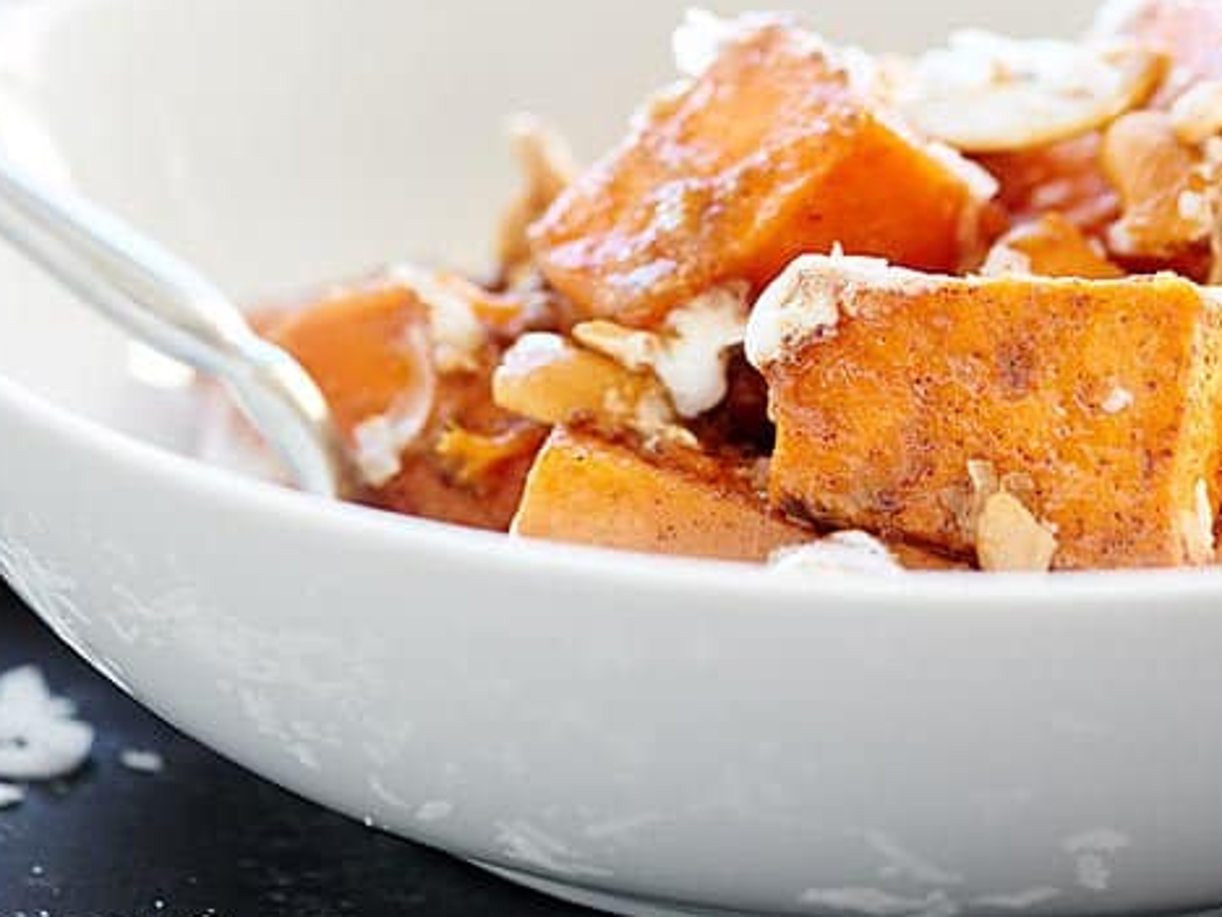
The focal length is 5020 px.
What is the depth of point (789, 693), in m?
0.334
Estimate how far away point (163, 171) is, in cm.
47.0
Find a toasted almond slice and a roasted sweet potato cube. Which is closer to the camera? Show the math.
Toasted almond slice: pixel (1022, 90), depth ≈ 41.8 cm
Roasted sweet potato cube: pixel (1006, 406), depth ≈ 36.6 cm
Depths: 36.6 < 41.8
Closer to the camera: roasted sweet potato cube
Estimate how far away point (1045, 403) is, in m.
0.366
